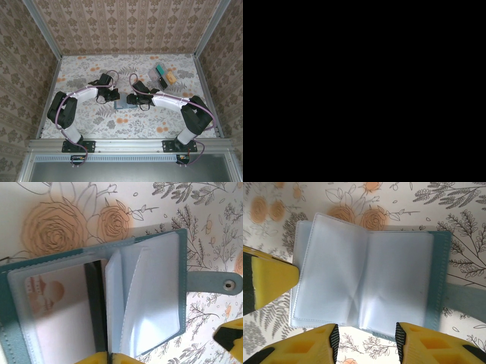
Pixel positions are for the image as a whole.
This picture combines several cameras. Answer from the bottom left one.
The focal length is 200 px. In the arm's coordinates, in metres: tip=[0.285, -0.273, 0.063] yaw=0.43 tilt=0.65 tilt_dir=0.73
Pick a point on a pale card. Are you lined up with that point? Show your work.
Pale card: at (61, 321)
Going straight down, the gripper lands at: (73, 333)
Gap right in the image ≈ -0.007 m
Gap up in the image ≈ 0.010 m
Image right, in the arm's axes = (cos(yaw), sin(yaw)) = (cos(0.43), sin(0.43)) = (0.909, 0.417)
Image up, in the arm's axes = (-sin(yaw), cos(yaw)) = (-0.417, 0.909)
Move = gap right × image right + gap up × image up = -0.007 × (0.909, 0.417) + 0.010 × (-0.417, 0.909) = (-0.011, 0.006) m
New position = tip + move = (0.285, -0.273) + (-0.011, 0.006) = (0.274, -0.267) m
Distance to move = √((-0.011)² + 0.006²) = 0.013 m
Lined up (within 0.02 m)? 0.013 < 0.02, so yes
